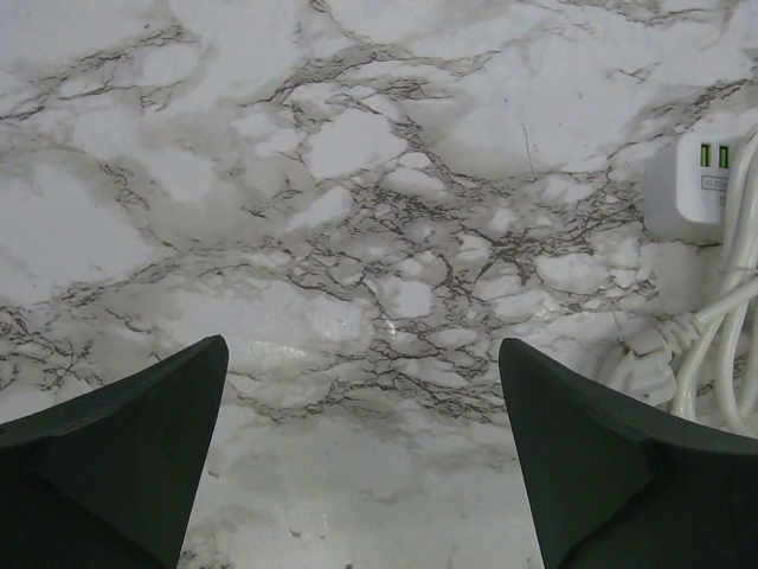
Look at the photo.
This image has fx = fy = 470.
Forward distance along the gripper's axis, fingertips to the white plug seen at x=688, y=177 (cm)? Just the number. 11.8
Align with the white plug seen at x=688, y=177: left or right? right
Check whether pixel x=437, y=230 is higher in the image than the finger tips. yes
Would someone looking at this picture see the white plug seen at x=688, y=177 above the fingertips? yes
